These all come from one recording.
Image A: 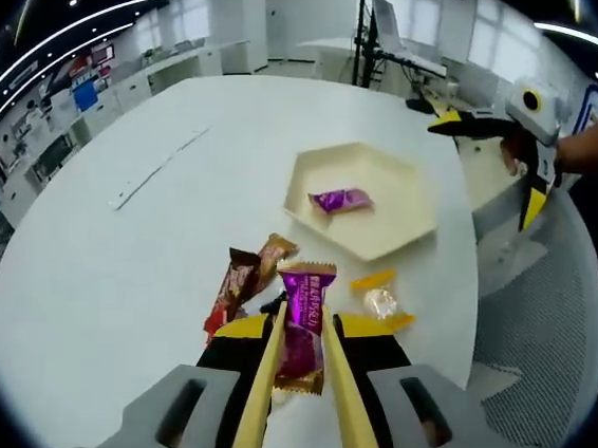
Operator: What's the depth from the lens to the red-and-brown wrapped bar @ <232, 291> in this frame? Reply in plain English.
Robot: The estimated depth of the red-and-brown wrapped bar @ <232, 291> from the camera is 206 millimetres.
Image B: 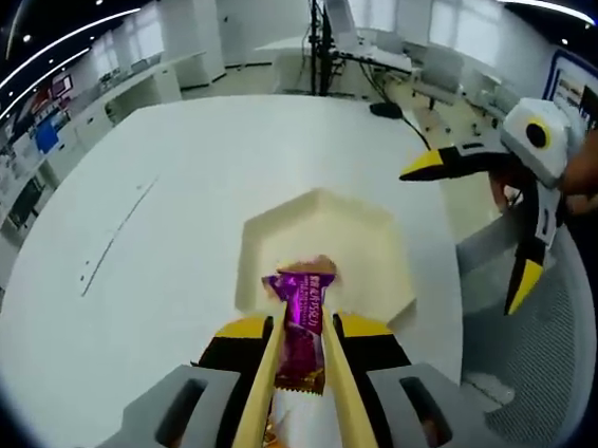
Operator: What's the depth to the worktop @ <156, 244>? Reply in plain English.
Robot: The distance between the camera and the worktop @ <156, 244> comes out to 303 millimetres.
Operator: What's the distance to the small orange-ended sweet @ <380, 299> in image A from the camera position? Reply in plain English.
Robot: From the lens, the small orange-ended sweet @ <380, 299> in image A is about 205 millimetres away.
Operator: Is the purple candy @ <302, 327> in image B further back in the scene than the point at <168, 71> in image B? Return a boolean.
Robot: False
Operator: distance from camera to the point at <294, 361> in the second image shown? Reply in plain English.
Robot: As far as I can tell, the point at <294, 361> in the second image shown is 108 millimetres from the camera.
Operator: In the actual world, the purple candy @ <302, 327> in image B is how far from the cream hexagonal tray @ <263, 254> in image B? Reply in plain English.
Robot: A string stretched from the purple candy @ <302, 327> in image B to the cream hexagonal tray @ <263, 254> in image B would measure 168 millimetres.
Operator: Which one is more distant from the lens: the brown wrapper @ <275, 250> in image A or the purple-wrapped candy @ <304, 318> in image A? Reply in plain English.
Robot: Of the brown wrapper @ <275, 250> in image A and the purple-wrapped candy @ <304, 318> in image A, the more remote from the camera is the brown wrapper.
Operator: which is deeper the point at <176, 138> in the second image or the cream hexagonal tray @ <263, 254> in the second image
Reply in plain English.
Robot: Checking the point at <176, 138> in the second image against the cream hexagonal tray @ <263, 254> in the second image, the farther from the camera turns out to be the point at <176, 138> in the second image.
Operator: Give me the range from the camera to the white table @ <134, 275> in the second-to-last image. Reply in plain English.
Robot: Along the camera's viewing axis, the white table @ <134, 275> in the second-to-last image is 235 millimetres out.
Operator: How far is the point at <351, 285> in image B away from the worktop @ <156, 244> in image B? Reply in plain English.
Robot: The segment joining the point at <351, 285> in image B and the worktop @ <156, 244> in image B has a length of 295 millimetres.
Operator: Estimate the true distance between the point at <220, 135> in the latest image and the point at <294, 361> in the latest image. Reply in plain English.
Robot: Between the point at <220, 135> in the latest image and the point at <294, 361> in the latest image, the distance is 517 millimetres.
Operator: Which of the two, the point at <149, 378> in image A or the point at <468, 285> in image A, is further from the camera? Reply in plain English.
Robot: Comparing the point at <149, 378> in image A with the point at <468, 285> in image A, the object at greater depth is the point at <468, 285> in image A.
